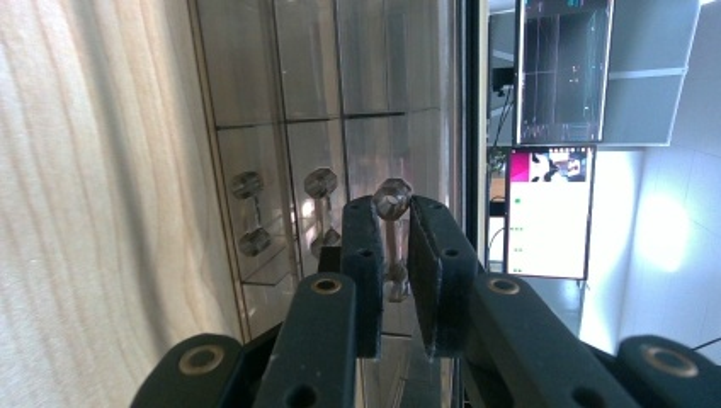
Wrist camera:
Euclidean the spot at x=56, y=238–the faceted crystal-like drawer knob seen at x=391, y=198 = 9 centimeters
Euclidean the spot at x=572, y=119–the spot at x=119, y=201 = 211 centimeters
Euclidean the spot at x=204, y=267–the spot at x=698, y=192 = 358 centimeters
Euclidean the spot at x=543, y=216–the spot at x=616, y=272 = 167 centimeters
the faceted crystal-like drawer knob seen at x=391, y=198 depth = 11 centimeters
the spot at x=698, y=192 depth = 267 centimeters
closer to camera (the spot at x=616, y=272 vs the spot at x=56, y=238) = the spot at x=56, y=238
